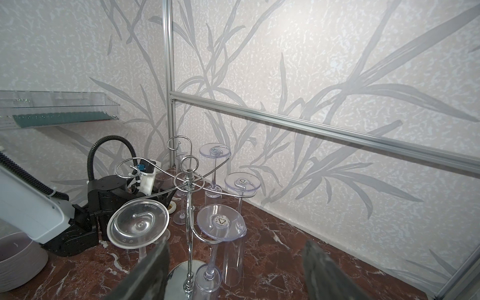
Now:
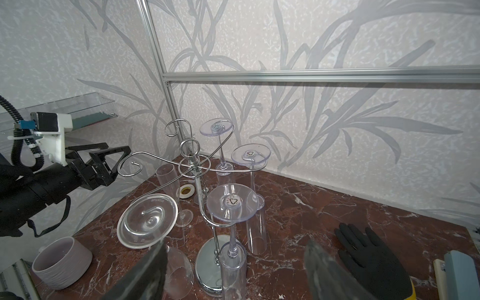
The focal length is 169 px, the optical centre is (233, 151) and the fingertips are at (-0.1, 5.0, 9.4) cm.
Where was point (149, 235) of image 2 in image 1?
[138, 238]
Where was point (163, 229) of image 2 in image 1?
[150, 235]
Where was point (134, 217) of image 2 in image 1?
[125, 217]
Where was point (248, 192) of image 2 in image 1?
[236, 216]
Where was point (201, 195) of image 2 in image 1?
[190, 211]
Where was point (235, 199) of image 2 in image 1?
[223, 219]
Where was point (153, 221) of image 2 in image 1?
[143, 225]
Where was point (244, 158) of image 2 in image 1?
[236, 184]
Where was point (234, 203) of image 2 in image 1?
[222, 223]
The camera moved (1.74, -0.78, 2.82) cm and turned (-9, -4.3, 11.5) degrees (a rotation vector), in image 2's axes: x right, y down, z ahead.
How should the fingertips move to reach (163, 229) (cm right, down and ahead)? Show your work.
Same point in image 1: (150, 235)
Lens distortion: small, but non-square pixels can throw off triangulation
Estimated depth ≈ 20.4 cm
Right of the camera ≈ -8.5 cm
Down from the camera ≈ 8.8 cm
From the fingertips = (right, down, depth) - fingertips = (-8.5, 8.8, 20.4) - (-0.1, 5.0, 9.4) = (-8.4, 3.8, 11.0) cm
Between the fingers? no
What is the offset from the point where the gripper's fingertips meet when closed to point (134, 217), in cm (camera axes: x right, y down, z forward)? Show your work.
Same point in image 1: (125, 217)
Lens distortion: small
With the camera's turn undone = (125, 217) rotated by (9, 4.3, -11.5) degrees = (158, 203)
Disparity in x = 158 - 134 = 24 px
Pixels from centre = 158 - 233 = -75 px
Depth = (focal length × move right - pixels from centre × move ahead) / disparity = (169 × 1.74 - (-75) × 2.82) / 24 = (294.06 - (-211.5)) / 24 = 505.56 / 24 = 21.1 cm
Right of the camera ≈ -12.4 cm
Down from the camera ≈ 7.7 cm
From the fingertips = (right, down, depth) - fingertips = (-12.4, 7.7, 21.1) - (-0.1, 5.0, 9.4) = (-12.3, 2.7, 11.7) cm
Between the fingers? no
